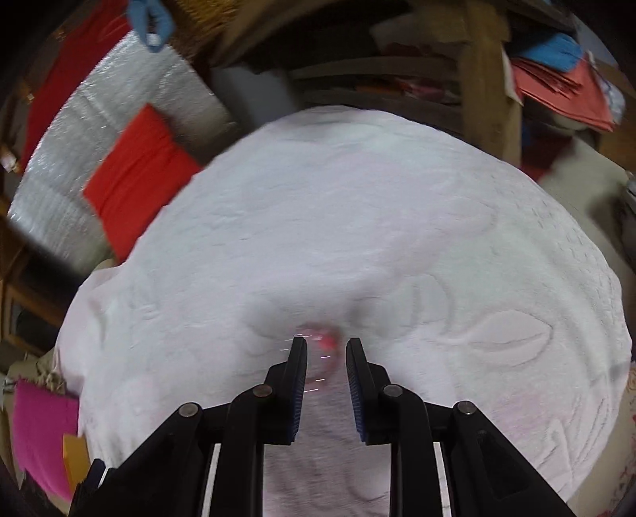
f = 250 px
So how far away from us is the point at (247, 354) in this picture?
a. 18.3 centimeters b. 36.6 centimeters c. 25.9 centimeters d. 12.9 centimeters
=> a
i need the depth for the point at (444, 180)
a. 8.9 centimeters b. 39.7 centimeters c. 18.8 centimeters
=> c
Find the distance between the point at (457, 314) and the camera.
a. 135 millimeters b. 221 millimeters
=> a
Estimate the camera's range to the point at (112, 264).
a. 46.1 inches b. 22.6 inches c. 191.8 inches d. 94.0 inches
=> b
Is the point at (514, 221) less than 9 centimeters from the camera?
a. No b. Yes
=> a
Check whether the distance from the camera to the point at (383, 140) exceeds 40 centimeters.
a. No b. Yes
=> a
